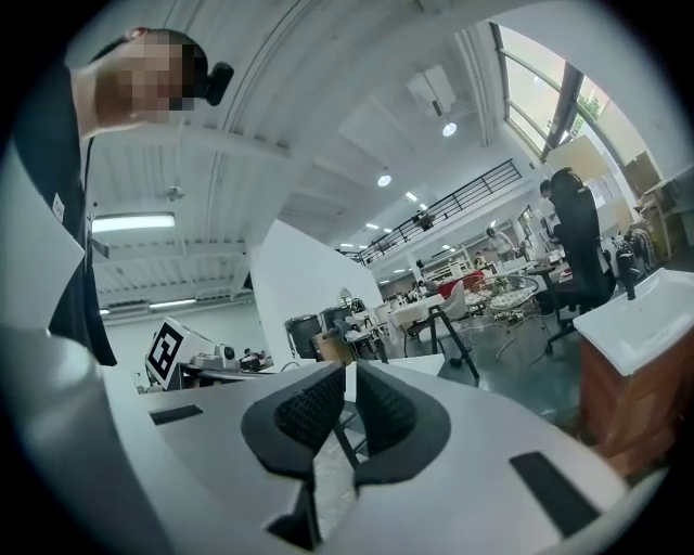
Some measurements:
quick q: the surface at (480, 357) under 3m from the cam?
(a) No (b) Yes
b
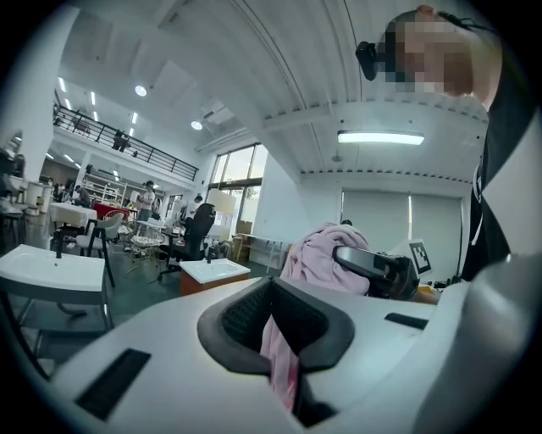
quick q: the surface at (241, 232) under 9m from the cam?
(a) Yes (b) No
a
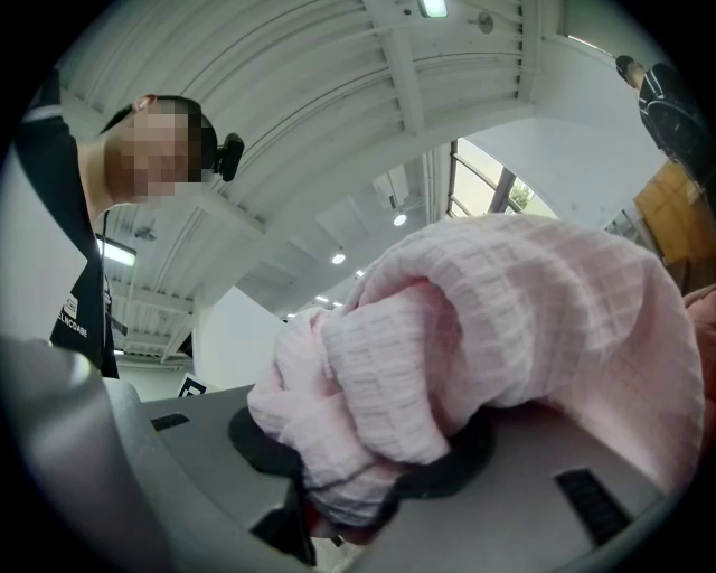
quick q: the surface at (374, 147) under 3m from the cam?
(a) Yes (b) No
a
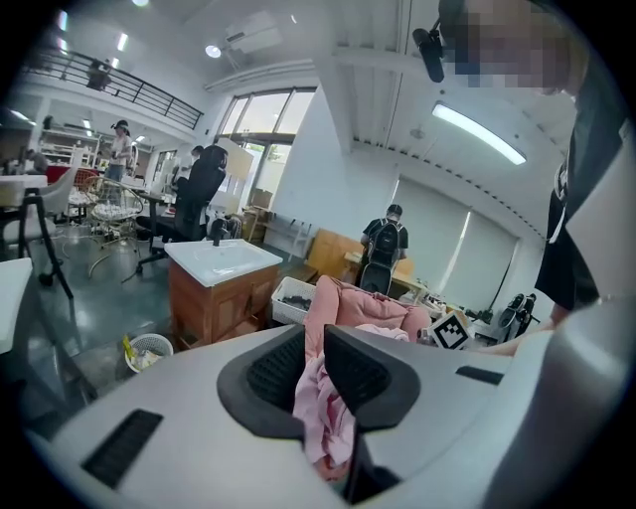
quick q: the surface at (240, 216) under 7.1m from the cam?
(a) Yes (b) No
a
